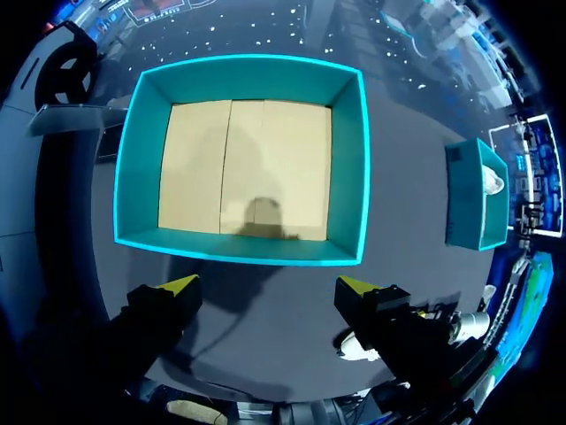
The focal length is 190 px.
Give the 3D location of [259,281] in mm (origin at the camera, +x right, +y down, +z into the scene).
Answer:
(-35, 142, 365)

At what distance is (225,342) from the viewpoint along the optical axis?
1.212ft

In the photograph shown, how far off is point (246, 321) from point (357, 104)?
472 millimetres

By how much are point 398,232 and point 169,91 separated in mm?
591

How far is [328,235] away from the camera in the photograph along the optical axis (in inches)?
13.90

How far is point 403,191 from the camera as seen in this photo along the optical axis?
1.220 feet

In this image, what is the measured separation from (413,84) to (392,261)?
21.00 inches

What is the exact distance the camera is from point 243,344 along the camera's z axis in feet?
1.22

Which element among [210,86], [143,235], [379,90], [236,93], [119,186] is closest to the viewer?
[119,186]

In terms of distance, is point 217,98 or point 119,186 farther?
point 217,98

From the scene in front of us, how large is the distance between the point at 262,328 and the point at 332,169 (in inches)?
14.97

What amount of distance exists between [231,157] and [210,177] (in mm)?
57

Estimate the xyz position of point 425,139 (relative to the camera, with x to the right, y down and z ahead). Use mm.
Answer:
(415, -201, 368)

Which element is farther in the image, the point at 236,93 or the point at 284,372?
the point at 284,372

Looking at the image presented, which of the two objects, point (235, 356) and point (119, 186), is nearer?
point (119, 186)

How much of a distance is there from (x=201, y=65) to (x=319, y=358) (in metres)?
0.69

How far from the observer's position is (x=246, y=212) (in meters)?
0.35

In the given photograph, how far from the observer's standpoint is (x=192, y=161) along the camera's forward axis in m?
0.34

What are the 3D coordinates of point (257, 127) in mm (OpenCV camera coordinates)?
(-37, -167, 343)

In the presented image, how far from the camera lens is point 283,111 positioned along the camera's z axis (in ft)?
1.12

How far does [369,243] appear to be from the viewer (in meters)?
0.37

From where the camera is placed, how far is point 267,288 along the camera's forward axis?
0.37 metres

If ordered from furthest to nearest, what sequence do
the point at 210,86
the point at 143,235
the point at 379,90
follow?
the point at 379,90 > the point at 210,86 > the point at 143,235
